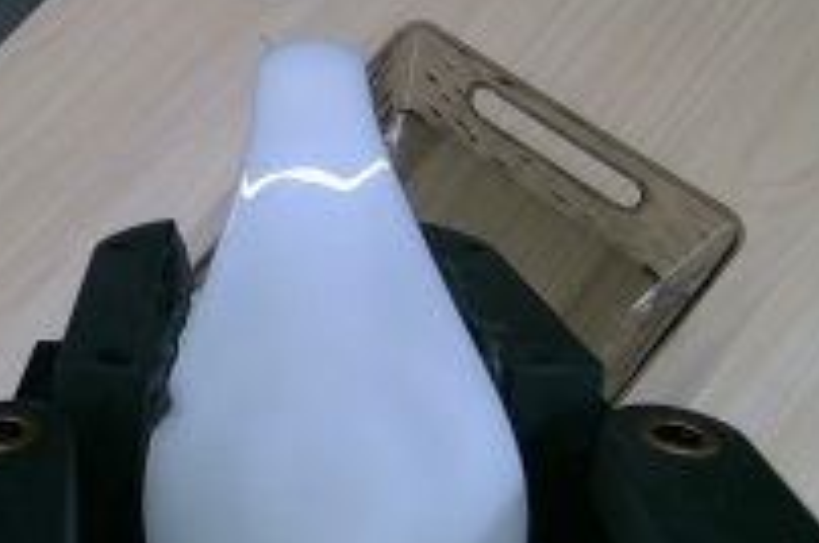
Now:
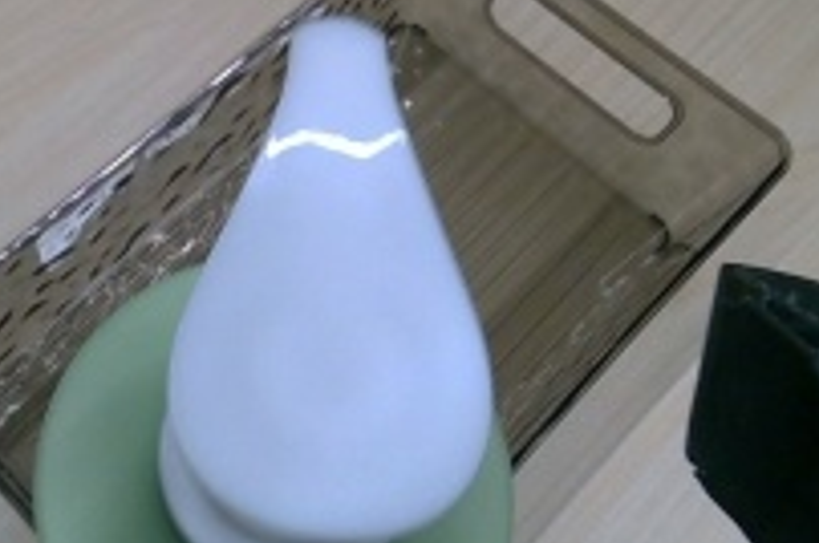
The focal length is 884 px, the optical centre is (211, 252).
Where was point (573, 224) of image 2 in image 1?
[573, 282]
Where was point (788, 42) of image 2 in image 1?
[769, 74]
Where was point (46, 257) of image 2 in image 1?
hidden
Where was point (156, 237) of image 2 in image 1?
hidden
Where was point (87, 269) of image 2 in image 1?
hidden
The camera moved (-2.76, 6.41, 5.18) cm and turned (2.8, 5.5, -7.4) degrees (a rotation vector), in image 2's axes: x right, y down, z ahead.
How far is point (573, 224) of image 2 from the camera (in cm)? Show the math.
In image 1: (573, 282)
Lens distortion: small
Corrected for the turn = (573, 282) rotated by (-2.8, -5.5, 7.4) degrees = (469, 363)
Disparity in y = 363 - 224 = 139 px
Pixels from centre = 363 - 252 = 111 px
Depth = (focal length * move down - pixels from centre * move ahead) / disparity = (884 * 6.41 - 111 * 5.18) / 139 = (5666.44 - 574.98) / 139 = 5091.46 / 139 = 36.6 cm
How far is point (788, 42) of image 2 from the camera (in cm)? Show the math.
In image 1: (769, 74)
Lens distortion: small
Corrected for the turn = (769, 74) rotated by (-2.8, -5.5, 7.4) degrees = (668, 190)
Disparity in y = 190 - 42 = 148 px
Pixels from centre = 190 - 252 = -62 px
Depth = (focal length * move down - pixels from centre * move ahead) / disparity = (884 * 6.41 - (-62) * 5.18) / 148 = (5666.44 - (-321.16)) / 148 = 5987.6 / 148 = 40.5 cm
